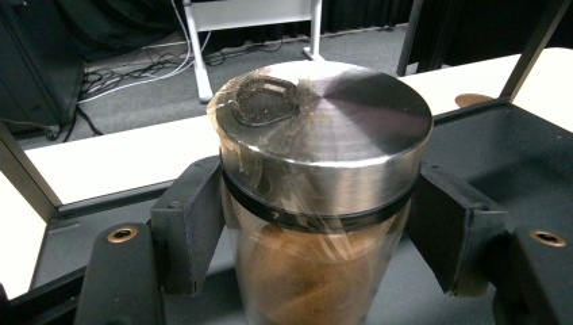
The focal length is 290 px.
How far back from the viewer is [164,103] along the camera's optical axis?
142.9 cm

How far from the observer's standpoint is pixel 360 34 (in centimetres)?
215.7

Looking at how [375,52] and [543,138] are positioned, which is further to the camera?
[375,52]

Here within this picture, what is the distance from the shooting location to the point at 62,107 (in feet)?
4.075

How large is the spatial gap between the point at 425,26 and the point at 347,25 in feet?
3.307

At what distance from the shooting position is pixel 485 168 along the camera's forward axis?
9.54 inches

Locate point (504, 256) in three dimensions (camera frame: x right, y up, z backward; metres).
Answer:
(0.050, -0.022, -0.067)

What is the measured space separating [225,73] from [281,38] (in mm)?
545

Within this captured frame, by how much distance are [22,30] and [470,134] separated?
1.445m

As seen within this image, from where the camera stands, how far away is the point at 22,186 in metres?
0.172

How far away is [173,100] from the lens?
1452 mm

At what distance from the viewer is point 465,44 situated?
1139mm

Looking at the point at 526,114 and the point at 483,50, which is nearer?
the point at 526,114

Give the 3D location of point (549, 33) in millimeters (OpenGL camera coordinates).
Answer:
(199, 98, -221)

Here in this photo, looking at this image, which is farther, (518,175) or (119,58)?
(119,58)

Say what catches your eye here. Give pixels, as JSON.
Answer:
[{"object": "steel lid", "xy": [325, 122]}, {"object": "small brown disc", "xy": [473, 99]}]

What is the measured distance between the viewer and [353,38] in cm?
209.0

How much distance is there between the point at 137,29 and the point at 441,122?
181.7 cm
